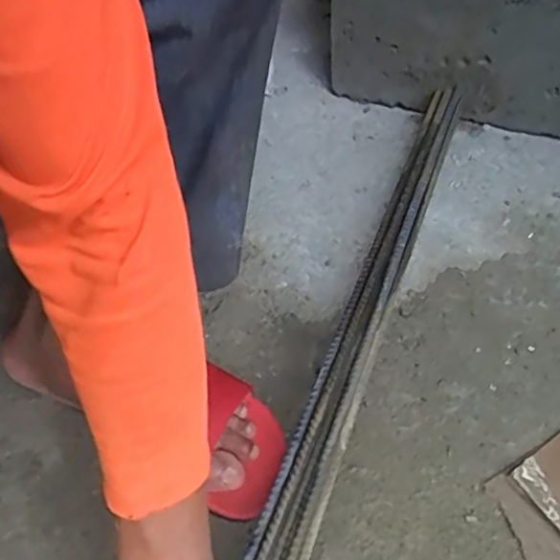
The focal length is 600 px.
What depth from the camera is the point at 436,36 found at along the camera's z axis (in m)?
0.79

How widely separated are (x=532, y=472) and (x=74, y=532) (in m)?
0.41

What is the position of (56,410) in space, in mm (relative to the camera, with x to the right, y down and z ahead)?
(-217, 125, 601)

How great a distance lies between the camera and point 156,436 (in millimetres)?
336

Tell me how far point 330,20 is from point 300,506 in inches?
25.68

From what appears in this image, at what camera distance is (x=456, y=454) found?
58.4 cm

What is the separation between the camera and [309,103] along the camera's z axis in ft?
2.98

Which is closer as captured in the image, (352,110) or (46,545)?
(46,545)

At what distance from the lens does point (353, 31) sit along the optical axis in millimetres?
824

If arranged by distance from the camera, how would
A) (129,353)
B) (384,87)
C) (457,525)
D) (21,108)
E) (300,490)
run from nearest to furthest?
(21,108) < (129,353) < (300,490) < (457,525) < (384,87)

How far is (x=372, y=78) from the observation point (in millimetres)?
837

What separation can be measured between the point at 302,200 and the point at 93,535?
439mm

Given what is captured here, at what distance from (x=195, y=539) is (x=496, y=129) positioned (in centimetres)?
69.1

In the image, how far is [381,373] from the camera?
0.63 meters

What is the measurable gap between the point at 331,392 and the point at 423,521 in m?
0.14

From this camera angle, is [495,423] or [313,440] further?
[495,423]

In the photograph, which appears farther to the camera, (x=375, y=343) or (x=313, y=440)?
(x=375, y=343)

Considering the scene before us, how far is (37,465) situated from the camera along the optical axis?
57.6cm

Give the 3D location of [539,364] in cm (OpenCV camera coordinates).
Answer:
(27.0, 8.7, 63.1)

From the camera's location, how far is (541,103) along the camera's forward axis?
784mm

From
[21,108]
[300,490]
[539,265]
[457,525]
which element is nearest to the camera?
[21,108]

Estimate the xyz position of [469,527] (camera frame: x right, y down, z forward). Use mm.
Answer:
(167, 217, 544)

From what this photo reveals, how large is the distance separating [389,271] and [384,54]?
0.37 meters
